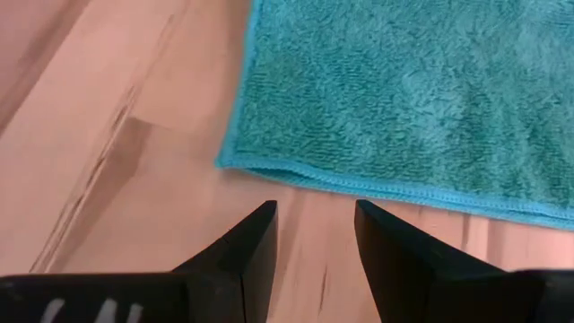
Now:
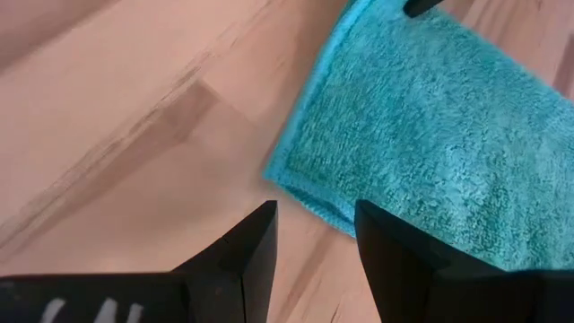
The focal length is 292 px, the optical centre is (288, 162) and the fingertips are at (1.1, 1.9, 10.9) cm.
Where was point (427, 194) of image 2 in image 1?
[391, 129]
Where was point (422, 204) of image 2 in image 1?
[390, 140]
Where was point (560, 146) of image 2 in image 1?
[546, 26]
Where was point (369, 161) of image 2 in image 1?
[321, 119]
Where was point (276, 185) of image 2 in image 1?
[231, 170]
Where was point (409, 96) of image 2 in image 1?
[347, 43]
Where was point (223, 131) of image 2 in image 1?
[167, 151]
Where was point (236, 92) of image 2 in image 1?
[167, 114]
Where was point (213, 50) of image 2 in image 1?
[134, 85]
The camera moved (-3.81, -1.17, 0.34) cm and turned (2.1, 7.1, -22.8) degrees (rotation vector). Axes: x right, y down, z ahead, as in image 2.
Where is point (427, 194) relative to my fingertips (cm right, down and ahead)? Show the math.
In image 1: (391, 129)
Lens distortion: small
Corrected for the turn = (391, 129) rotated by (-2.1, -7.1, 22.8) degrees = (355, 174)
Disparity in x = 355 - 427 = -72 px
Pixels from centre = 355 - 288 = 67 px
Depth = (focal length · move right - pixels from centre · move ahead) / disparity = (292 · (-3.81) - 67 · 0.34) / (-72) = (-1112.52 - 22.78) / (-72) = -1135.3 / (-72) = 15.8 cm
Right of the camera = (x - centre x) · depth / focal length = (427 - 288) · 15.8 / 292 = 7.5 cm
Down from the camera = (y - centre y) · depth / focal length = (194 - 162) · 15.8 / 292 = 1.7 cm
Offset = (right, down, depth) - fingertips = (7.5, 1.7, 15.8) - (1.1, 1.9, 10.9) = (6.4, -0.2, 4.9) cm
Between the fingers? no
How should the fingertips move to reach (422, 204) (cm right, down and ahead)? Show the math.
In image 1: (390, 140)
Lens distortion: small
Corrected for the turn = (390, 140) rotated by (-2.1, -7.1, 22.8) degrees = (350, 184)
Disparity in x = 350 - 422 = -72 px
Pixels from centre = 350 - 288 = 62 px
Depth = (focal length · move right - pixels from centre · move ahead) / disparity = (292 · (-3.81) - 62 · 0.34) / (-72) = (-1112.52 - 21.08) / (-72) = -1133.6 / (-72) = 15.7 cm
Right of the camera = (x - centre x) · depth / focal length = (422 - 288) · 15.7 / 292 = 7.2 cm
Down from the camera = (y - centre y) · depth / focal length = (204 - 162) · 15.7 / 292 = 2.3 cm
Offset = (right, down, depth) - fingertips = (7.2, 2.3, 15.7) - (1.1, 1.9, 10.9) = (6.1, 0.4, 4.8) cm
Between the fingers? no
